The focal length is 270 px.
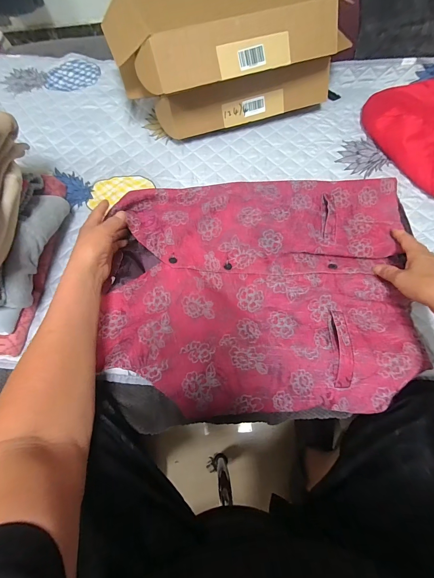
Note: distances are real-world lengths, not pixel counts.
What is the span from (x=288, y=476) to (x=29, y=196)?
888 mm

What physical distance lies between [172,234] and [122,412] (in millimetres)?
314

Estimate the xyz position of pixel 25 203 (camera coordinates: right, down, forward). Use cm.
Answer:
(-34.4, -15.3, 47.4)

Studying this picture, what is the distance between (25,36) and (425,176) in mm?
2388

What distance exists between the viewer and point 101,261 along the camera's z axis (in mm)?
407

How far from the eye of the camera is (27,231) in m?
0.432

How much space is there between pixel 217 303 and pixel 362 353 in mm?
229

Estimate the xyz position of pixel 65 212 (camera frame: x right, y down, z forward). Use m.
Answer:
(-0.291, -0.147, 0.511)

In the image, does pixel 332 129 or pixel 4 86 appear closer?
pixel 332 129

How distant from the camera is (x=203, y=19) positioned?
46.1 cm

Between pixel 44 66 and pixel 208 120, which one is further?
pixel 44 66

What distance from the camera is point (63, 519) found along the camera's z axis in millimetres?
234

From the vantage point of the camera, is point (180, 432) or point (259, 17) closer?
point (259, 17)

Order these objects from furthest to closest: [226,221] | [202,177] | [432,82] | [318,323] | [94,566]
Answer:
[432,82]
[202,177]
[226,221]
[318,323]
[94,566]

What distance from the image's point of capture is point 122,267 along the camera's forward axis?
500 mm

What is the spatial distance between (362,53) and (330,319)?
2.374ft

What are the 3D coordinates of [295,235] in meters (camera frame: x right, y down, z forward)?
(0.144, -0.100, 0.501)

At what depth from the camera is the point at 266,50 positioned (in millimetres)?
501

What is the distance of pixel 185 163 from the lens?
60.4 centimetres

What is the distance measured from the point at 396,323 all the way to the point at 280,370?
8.16 inches

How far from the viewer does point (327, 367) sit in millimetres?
419

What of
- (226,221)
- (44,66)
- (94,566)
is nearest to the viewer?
(94,566)

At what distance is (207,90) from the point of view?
55.3 cm
